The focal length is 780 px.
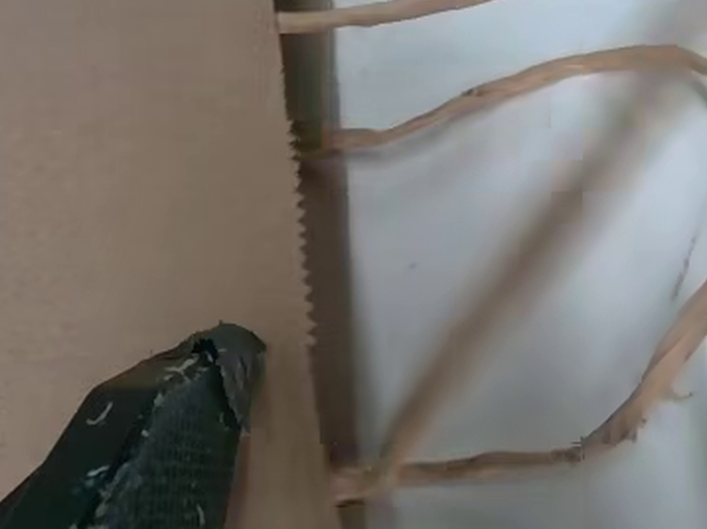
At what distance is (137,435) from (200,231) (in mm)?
39

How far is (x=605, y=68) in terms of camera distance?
154 mm

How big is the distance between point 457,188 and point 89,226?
72mm

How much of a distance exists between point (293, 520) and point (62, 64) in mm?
72

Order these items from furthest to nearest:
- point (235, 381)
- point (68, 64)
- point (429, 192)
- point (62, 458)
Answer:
point (429, 192) → point (68, 64) → point (235, 381) → point (62, 458)

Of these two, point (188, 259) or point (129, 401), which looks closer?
point (129, 401)

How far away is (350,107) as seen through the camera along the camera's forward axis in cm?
16.5

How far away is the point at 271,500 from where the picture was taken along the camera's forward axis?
0.099 metres

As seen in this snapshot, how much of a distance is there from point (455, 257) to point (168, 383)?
79 mm

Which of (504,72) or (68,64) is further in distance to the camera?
(504,72)

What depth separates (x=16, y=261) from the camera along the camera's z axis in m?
0.109

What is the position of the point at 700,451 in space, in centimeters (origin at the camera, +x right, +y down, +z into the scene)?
(5.9, 3.2, 12.5)

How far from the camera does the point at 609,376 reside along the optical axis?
5.29 inches

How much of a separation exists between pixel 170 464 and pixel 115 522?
0.036ft

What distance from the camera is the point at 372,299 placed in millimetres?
149

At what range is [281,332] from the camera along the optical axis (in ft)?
0.341

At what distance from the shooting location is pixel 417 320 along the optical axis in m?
0.146

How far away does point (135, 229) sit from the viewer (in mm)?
108

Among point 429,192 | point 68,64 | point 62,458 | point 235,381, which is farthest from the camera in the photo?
point 429,192

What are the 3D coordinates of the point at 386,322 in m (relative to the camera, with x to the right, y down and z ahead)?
(0.006, 0.011, 0.147)

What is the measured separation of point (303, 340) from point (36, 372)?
0.034 metres

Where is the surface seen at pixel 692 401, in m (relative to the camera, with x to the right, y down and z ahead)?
(0.059, 0.024, 0.129)
